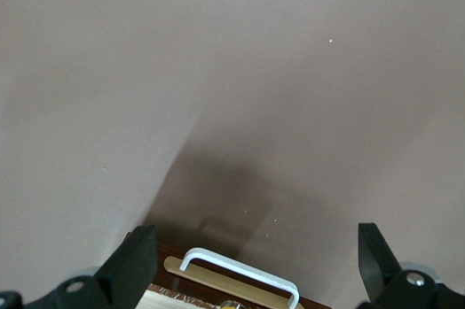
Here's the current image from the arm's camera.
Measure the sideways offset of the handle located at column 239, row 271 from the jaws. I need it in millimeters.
left by 41 mm
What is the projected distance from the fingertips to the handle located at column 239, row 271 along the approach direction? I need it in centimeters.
approx. 26.1 cm
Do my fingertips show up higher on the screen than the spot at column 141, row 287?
yes
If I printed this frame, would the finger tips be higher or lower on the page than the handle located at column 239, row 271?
higher
